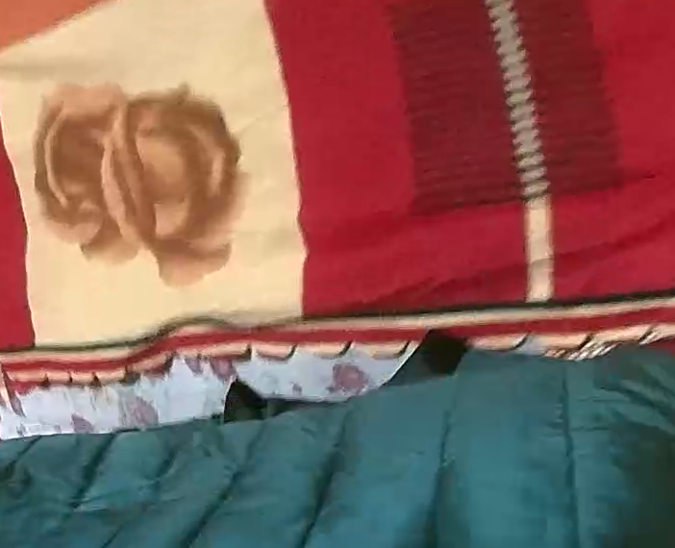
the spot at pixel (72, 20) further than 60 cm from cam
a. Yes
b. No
b.
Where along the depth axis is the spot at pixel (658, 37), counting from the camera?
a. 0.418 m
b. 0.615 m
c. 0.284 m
c.
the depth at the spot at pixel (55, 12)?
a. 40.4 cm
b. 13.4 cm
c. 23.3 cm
a.
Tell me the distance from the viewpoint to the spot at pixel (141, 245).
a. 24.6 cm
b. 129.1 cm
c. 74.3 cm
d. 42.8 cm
d.
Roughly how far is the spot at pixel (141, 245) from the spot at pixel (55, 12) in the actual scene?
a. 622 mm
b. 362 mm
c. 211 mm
c.
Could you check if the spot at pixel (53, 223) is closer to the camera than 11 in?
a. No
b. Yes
a.
